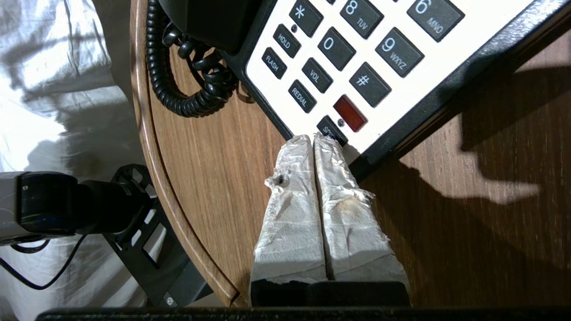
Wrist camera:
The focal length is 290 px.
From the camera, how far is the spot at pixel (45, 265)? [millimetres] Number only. 647
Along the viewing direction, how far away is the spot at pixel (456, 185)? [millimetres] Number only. 131
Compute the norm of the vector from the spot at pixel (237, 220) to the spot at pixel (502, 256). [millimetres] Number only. 169
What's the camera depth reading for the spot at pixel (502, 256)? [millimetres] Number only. 125
